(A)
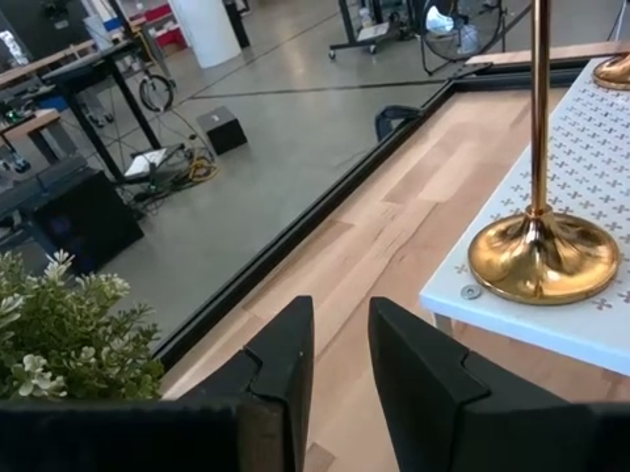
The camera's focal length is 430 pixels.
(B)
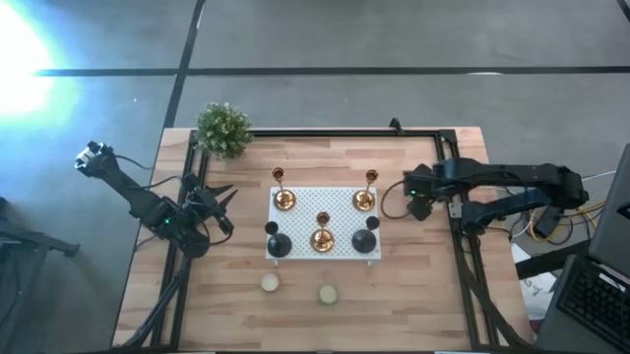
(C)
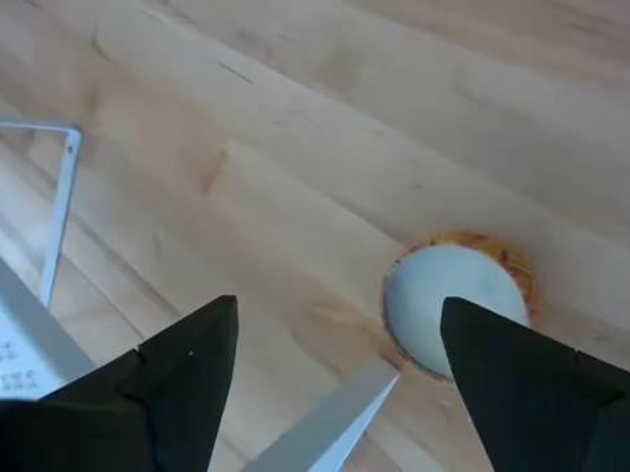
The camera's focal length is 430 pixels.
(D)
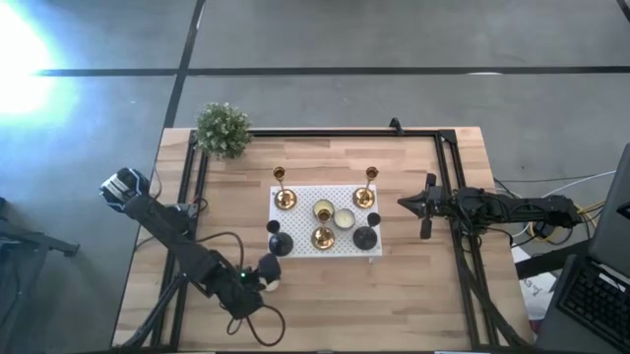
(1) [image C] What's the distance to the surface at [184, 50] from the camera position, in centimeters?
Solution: 27.6cm
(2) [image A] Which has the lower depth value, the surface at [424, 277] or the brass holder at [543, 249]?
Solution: The brass holder at [543, 249]
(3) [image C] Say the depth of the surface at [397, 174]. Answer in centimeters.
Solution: 21.4cm
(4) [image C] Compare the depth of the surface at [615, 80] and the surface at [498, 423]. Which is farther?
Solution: The surface at [615, 80]
